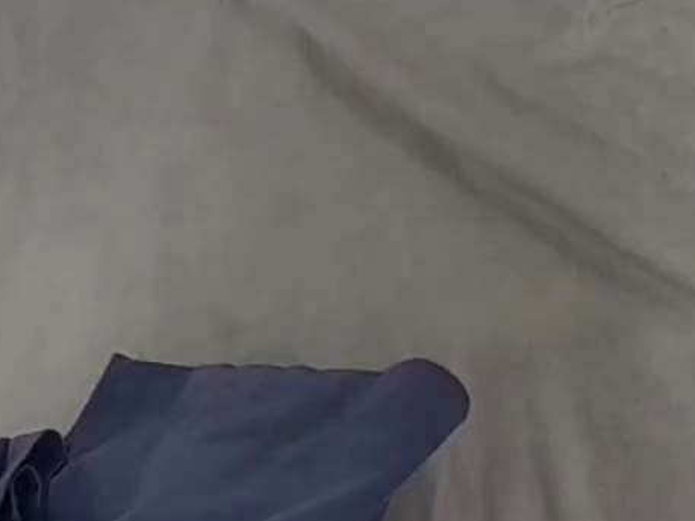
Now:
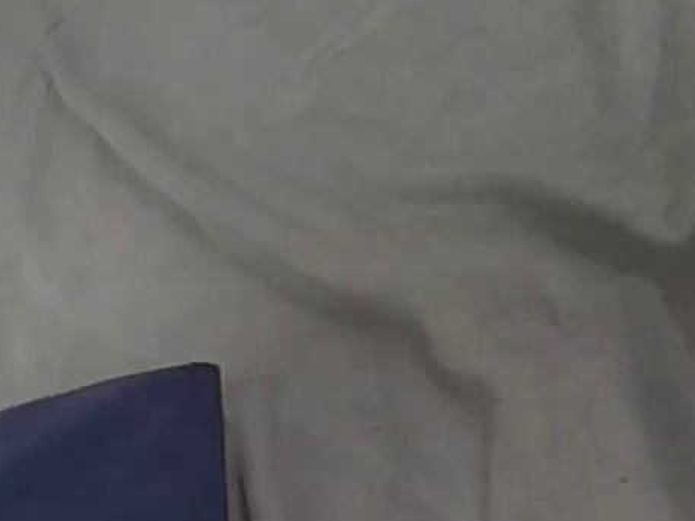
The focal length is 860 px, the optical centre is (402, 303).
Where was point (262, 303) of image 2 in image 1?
[556, 271]
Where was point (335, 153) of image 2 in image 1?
[644, 114]
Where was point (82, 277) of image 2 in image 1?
[292, 202]
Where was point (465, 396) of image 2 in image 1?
out of view
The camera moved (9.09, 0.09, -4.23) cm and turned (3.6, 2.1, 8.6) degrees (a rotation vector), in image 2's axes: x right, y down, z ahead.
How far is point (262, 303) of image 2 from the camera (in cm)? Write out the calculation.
In image 1: (556, 271)
Lens distortion: small
Without the rotation = (556, 271) rotated by (-3.6, -2.1, -8.6) degrees = (521, 305)
Shift in x = 521 - 262 = 259 px
Pixels from centre = 521 - 402 = 119 px
Depth = (focal length · move right - pixels from centre · move ahead) / shift = (860 · 9.09 - 119 · (-4.23)) / 259 = (7817.4 - (-503.37)) / 259 = 8320.77 / 259 = 32.1 cm
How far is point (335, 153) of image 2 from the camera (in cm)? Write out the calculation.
In image 1: (644, 114)
Lens distortion: too large to triangulate
Depth ≈ 33.7 cm
